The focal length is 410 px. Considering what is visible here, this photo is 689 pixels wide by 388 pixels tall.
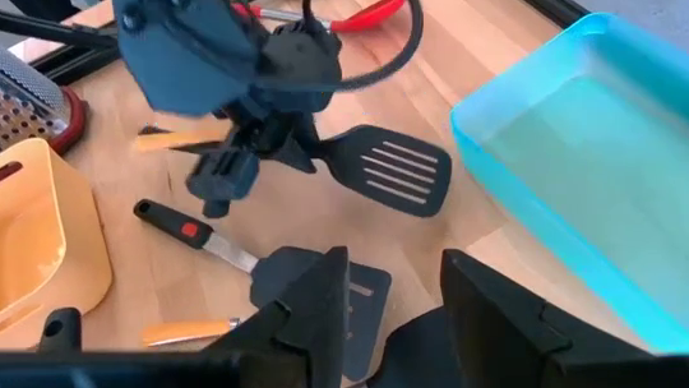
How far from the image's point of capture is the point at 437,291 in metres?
0.351

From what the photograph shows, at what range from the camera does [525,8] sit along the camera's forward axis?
1.603 feet

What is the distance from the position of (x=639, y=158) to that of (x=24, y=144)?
627mm

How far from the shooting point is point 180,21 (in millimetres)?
207

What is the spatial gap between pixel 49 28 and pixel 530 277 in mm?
683

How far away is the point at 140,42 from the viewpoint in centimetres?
20.3

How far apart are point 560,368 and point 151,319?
42.6cm

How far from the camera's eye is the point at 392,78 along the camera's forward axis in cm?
48.7

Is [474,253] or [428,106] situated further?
[428,106]

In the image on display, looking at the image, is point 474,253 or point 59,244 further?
point 59,244

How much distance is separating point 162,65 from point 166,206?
271 mm

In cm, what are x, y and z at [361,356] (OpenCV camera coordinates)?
(1.3, 11.7, 29.5)

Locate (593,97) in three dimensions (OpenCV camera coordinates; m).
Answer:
(0.251, -0.097, 0.404)

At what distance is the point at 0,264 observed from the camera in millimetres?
481

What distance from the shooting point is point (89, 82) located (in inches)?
25.16

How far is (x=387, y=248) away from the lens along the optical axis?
38.3cm

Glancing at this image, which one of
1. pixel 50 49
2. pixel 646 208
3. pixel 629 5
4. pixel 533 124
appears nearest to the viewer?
pixel 646 208

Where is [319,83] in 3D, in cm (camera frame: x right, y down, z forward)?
(-1.6, -7.1, 26.8)

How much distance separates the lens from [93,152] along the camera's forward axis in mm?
555

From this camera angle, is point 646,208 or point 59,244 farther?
point 59,244

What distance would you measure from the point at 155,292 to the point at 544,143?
413 millimetres

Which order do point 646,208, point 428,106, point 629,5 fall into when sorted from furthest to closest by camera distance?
point 629,5, point 428,106, point 646,208

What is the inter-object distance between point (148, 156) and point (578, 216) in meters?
0.485
